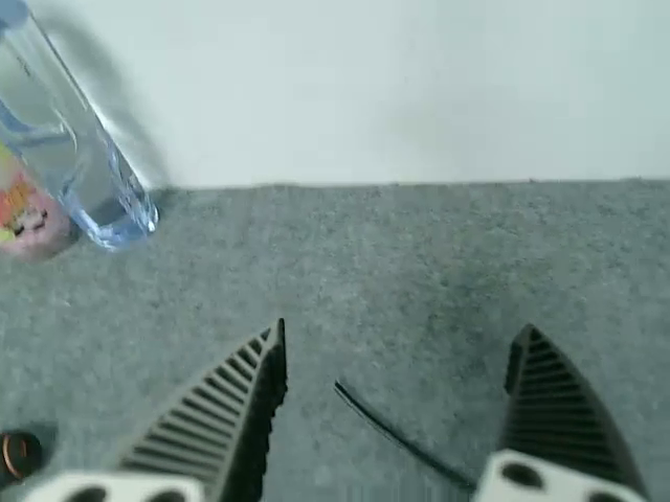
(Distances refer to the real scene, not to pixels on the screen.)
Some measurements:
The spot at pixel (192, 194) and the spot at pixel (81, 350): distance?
~0.166 m
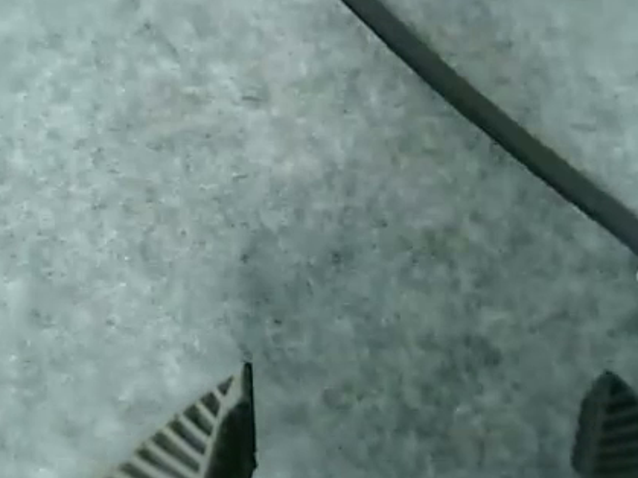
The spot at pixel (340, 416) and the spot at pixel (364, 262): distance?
~0.032 m
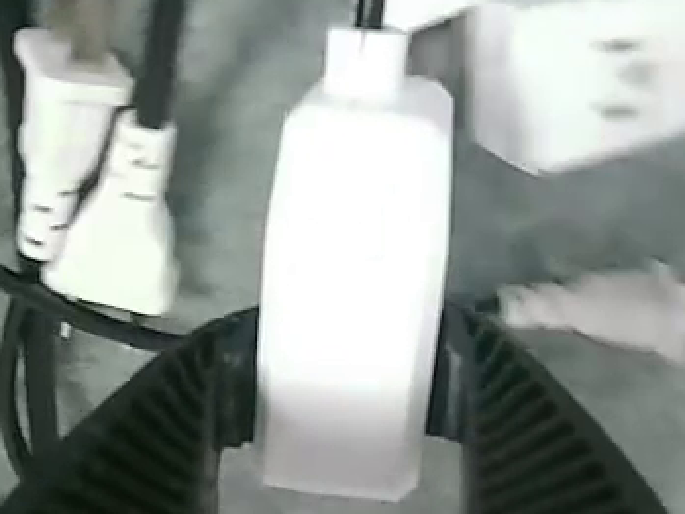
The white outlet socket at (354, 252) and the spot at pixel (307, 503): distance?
~0.115 m
